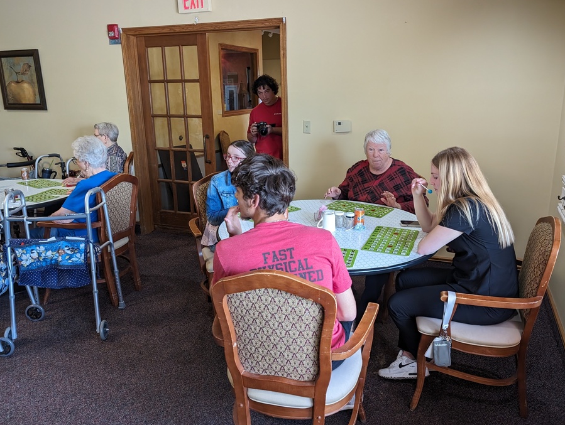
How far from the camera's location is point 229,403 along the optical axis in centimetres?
213

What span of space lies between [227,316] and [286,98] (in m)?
2.80

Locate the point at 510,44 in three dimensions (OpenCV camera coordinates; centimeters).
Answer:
(162, -120, 312)

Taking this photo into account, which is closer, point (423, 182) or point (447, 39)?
point (423, 182)

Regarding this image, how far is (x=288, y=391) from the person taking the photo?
1.45 meters

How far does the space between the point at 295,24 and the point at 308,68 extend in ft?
1.20

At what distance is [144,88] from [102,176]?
1.89 m

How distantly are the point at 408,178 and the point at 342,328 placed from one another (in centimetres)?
161

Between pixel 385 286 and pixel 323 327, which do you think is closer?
pixel 323 327

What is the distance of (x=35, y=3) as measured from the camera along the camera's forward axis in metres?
4.52

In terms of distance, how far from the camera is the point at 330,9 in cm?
351

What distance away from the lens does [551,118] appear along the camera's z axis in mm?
3163

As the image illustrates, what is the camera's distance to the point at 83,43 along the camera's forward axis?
4.45m

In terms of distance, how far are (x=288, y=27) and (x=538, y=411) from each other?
3148 mm

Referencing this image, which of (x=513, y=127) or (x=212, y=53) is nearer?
(x=513, y=127)

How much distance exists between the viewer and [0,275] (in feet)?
8.24

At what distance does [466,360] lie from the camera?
2380 mm

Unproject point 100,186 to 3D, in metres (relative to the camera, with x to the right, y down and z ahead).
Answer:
(-1.12, -0.16, 2.76)

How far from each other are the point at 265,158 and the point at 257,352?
67cm

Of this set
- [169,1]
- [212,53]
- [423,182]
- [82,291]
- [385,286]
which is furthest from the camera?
[212,53]

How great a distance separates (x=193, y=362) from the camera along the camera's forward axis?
2442 millimetres

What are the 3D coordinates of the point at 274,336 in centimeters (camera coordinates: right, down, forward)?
(-2, 38, 138)

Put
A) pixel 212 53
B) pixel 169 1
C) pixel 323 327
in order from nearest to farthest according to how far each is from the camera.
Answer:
pixel 323 327
pixel 169 1
pixel 212 53
